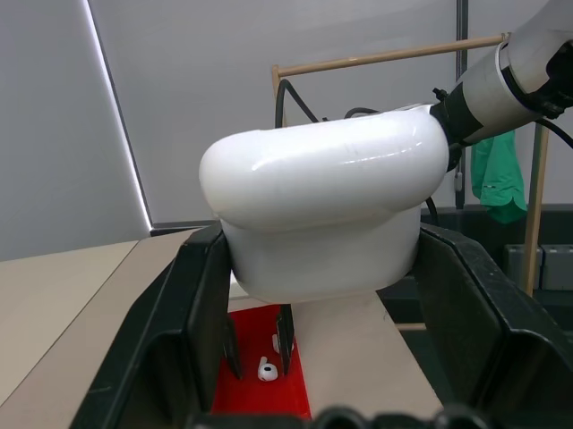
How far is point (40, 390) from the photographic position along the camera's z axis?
337 mm

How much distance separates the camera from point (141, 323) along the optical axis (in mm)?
63

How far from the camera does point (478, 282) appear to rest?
0.066 meters

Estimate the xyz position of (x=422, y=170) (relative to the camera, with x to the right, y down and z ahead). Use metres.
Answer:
(0.028, -0.009, 0.072)

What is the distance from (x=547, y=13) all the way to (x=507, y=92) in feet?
0.167

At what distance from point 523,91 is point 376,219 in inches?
9.44

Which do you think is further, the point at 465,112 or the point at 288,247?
the point at 465,112

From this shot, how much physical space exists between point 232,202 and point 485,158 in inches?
36.47

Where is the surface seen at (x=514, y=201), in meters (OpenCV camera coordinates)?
(0.526, -0.033, 0.807)

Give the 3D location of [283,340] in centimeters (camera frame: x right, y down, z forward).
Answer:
(-0.3, 10.7, 29.9)

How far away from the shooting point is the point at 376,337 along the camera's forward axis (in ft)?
1.091

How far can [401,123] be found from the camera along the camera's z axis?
74mm

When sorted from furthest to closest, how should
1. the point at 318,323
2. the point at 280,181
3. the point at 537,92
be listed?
the point at 318,323 > the point at 537,92 > the point at 280,181

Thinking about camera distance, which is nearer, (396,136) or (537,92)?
(396,136)

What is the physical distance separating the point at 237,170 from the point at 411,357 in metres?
0.290

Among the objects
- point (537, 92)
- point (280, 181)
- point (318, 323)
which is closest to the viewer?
point (280, 181)

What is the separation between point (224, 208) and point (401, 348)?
292 mm

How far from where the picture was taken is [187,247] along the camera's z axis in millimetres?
85

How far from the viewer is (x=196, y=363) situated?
2.54 inches

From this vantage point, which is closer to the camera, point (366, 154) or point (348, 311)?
point (366, 154)

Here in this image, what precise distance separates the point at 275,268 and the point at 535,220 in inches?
40.97

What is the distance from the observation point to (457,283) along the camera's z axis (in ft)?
0.234

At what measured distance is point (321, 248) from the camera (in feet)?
0.283
